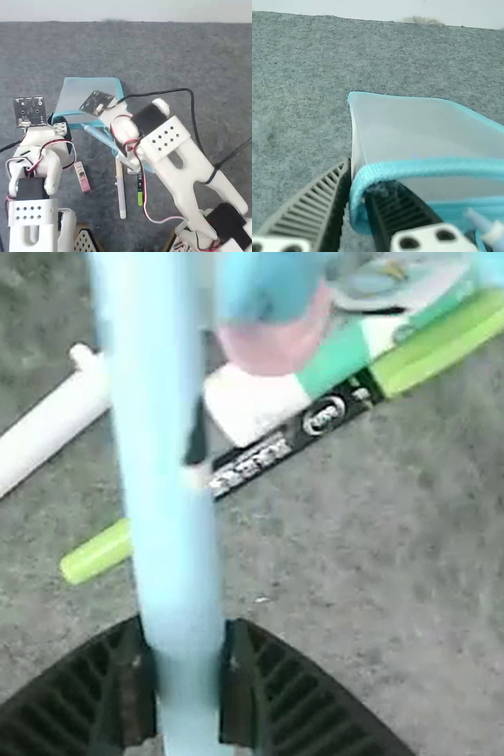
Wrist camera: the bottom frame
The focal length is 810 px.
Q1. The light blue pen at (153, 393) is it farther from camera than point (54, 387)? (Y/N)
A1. N

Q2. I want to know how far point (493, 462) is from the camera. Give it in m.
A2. 0.218 meters

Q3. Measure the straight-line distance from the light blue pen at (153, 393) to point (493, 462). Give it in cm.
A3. 13.8 centimeters

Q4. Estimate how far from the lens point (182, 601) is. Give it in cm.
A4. 12.0 centimeters

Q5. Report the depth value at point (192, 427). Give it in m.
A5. 0.108 meters

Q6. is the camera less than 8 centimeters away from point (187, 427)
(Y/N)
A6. N

